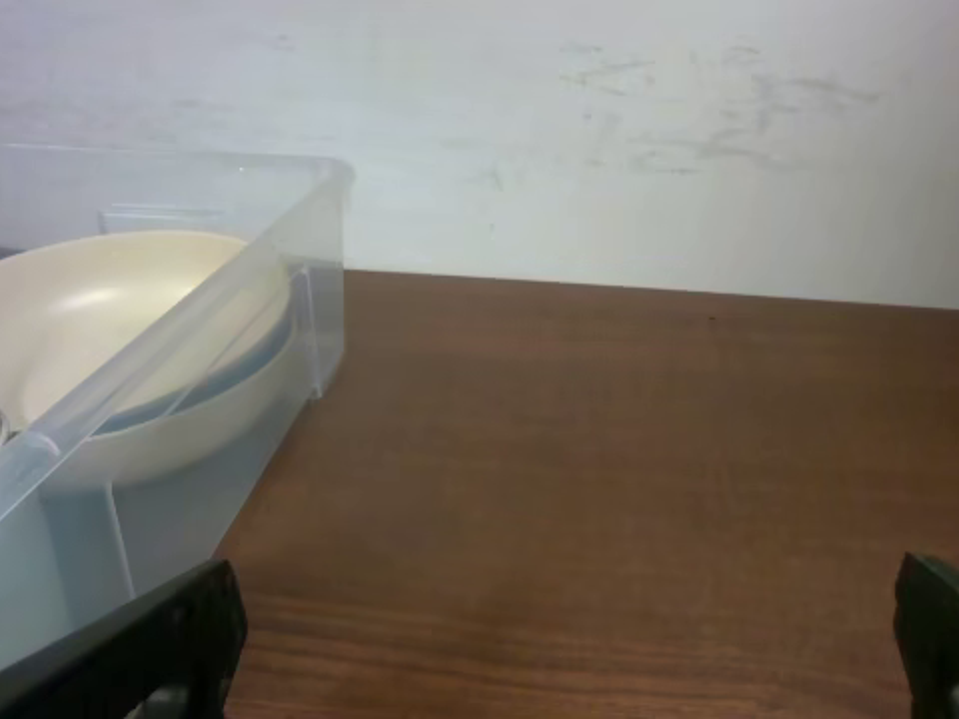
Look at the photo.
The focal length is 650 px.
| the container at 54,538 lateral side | left |
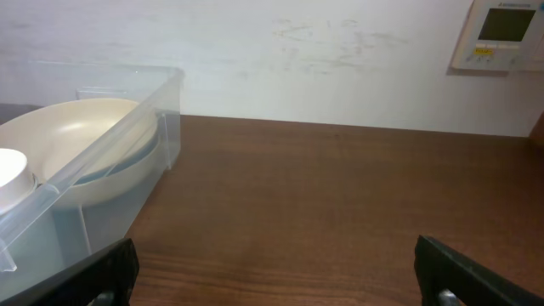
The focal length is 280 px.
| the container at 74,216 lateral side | left |
